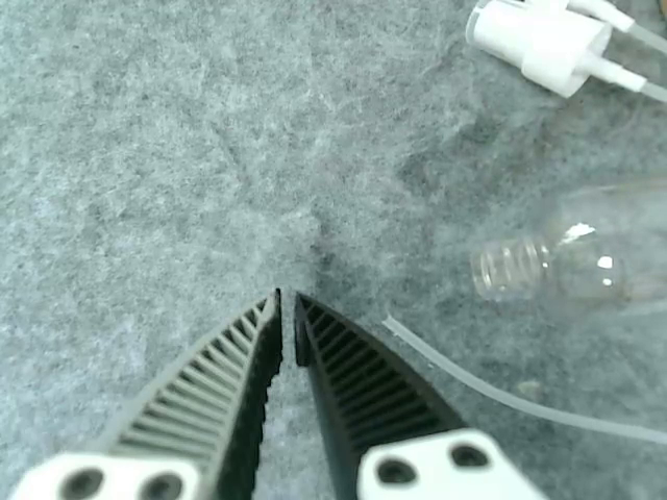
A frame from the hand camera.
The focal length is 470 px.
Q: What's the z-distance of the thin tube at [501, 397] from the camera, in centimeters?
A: I'd estimate 16.4 cm.
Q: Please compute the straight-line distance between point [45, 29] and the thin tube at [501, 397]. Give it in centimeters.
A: Around 20.6 cm.
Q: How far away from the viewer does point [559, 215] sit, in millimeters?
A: Roughly 160 mm from the viewpoint.
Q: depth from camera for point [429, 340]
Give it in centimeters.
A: Maybe 16.7 cm.
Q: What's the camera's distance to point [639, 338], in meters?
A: Maybe 0.158 m.
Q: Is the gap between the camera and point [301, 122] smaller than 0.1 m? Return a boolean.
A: False
